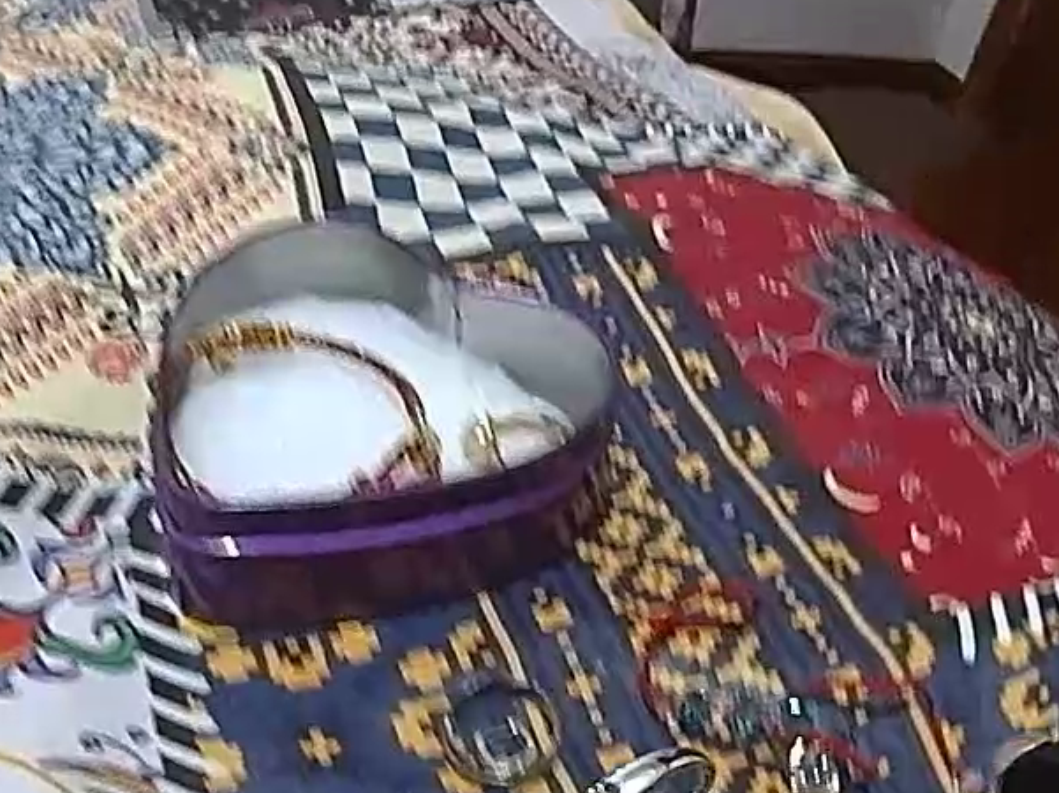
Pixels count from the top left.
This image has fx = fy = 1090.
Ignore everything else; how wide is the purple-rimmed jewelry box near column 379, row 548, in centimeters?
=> 9.6
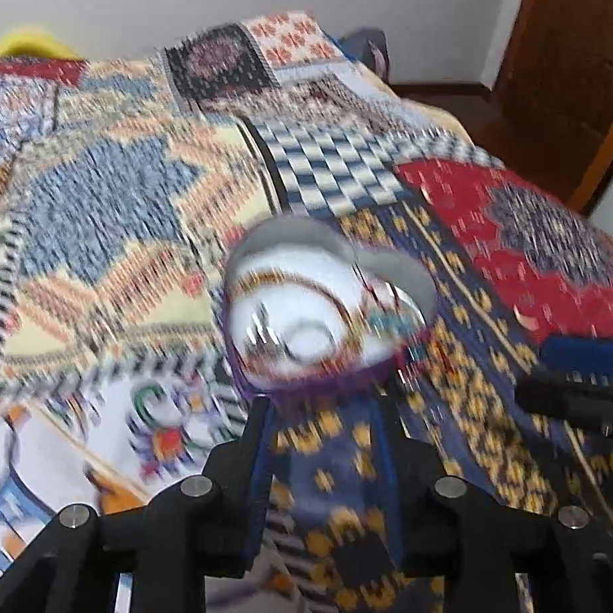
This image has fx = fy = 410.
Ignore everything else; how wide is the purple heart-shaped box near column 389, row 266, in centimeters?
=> 9.4
